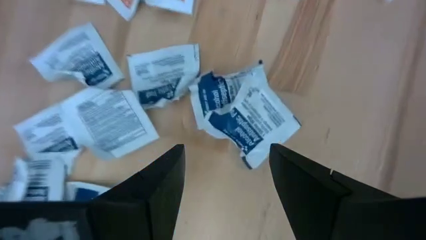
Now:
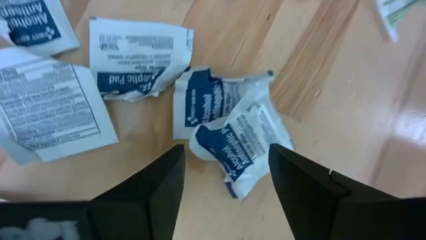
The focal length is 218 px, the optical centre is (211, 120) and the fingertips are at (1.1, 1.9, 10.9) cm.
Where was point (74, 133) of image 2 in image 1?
[131, 135]
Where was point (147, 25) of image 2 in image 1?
[164, 50]
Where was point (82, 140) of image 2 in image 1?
[136, 139]
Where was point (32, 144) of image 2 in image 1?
[108, 147]
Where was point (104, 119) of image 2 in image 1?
[147, 122]
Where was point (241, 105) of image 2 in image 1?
[241, 92]
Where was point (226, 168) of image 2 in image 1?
[238, 144]
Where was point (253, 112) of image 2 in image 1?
[254, 96]
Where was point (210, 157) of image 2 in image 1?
[225, 137]
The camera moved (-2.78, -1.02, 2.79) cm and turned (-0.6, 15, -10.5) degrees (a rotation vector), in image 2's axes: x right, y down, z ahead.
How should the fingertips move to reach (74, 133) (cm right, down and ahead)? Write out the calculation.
Same point in image 1: (131, 135)
Lens distortion: small
Corrected for the turn = (131, 135) rotated by (0.6, -15, 10.5) degrees = (56, 112)
Disparity in y = 112 - 133 = -21 px
Pixels from centre = 112 - 120 = -8 px
Depth = (focal length · move down - pixels from centre · move ahead) / disparity = (218 · (-1.02) - (-8) · 2.79) / (-21) = (-222.36 - (-22.32)) / (-21) = -200.04 / (-21) = 9.5 cm
Right of the camera = (x - centre x) · depth / focal length = (74 - 211) · 9.5 / 218 = -6.0 cm
Down from the camera = (y - centre y) · depth / focal length = (133 - 120) · 9.5 / 218 = 0.6 cm
Offset = (right, down, depth) - fingertips = (-6.0, 0.6, 9.5) - (1.1, 1.9, 10.9) = (-7.1, -1.3, -1.4) cm
If I closed now, would that point be between the fingertips? no
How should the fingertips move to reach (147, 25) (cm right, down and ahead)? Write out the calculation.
Same point in image 1: (164, 50)
Lens distortion: small
Corrected for the turn = (164, 50) rotated by (0.6, -15, 10.5) degrees = (115, 27)
Disparity in x = 115 - 147 = -32 px
Pixels from centre = 115 - 211 = -96 px
Depth = (focal length · move right - pixels from centre · move ahead) / disparity = (218 · (-2.78) - (-96) · 2.79) / (-32) = (-606.04 - (-267.84)) / (-32) = -338.2 / (-32) = 10.6 cm
Right of the camera = (x - centre x) · depth / focal length = (147 - 211) · 10.6 / 218 = -3.1 cm
Down from the camera = (y - centre y) · depth / focal length = (25 - 120) · 10.6 / 218 = -4.6 cm
Offset = (right, down, depth) - fingertips = (-3.1, -4.6, 10.6) - (1.1, 1.9, 10.9) = (-4.2, -6.5, -0.3) cm
If I closed now, would that point be between the fingertips? no
